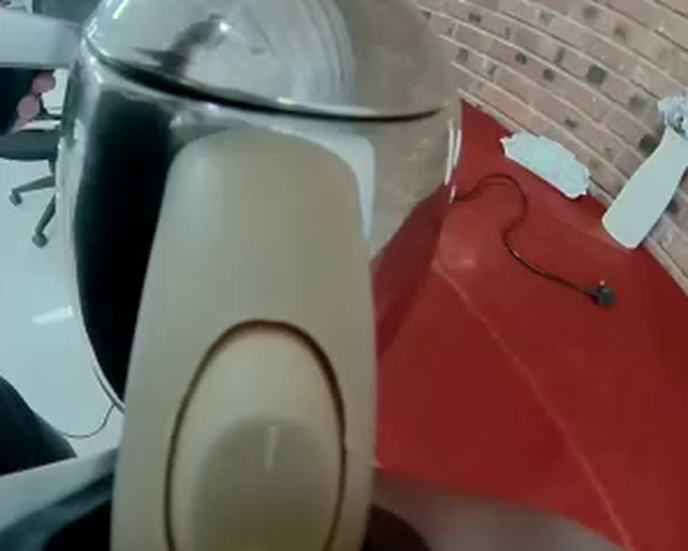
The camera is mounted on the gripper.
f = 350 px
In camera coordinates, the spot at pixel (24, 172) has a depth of 1.297 m.
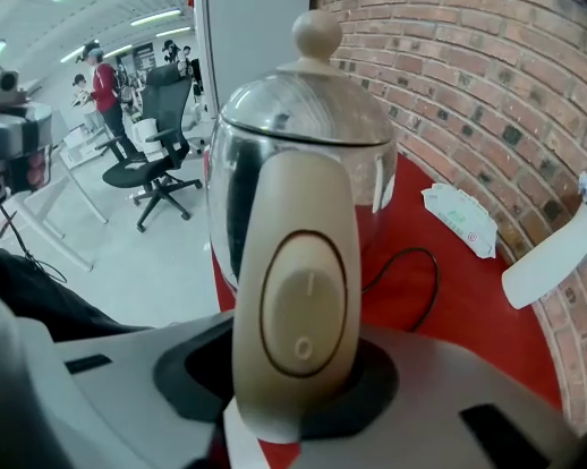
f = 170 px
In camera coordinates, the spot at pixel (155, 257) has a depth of 0.947 m.
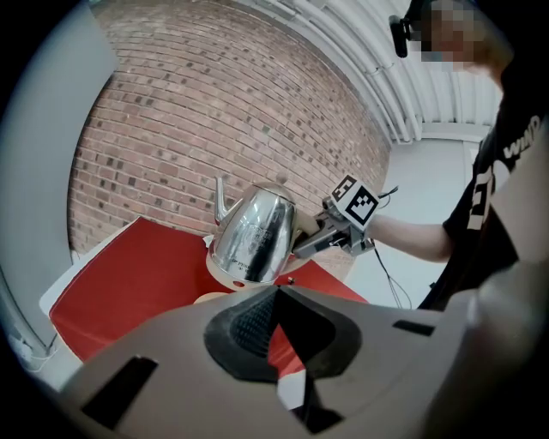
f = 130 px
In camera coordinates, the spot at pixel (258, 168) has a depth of 0.721 m.
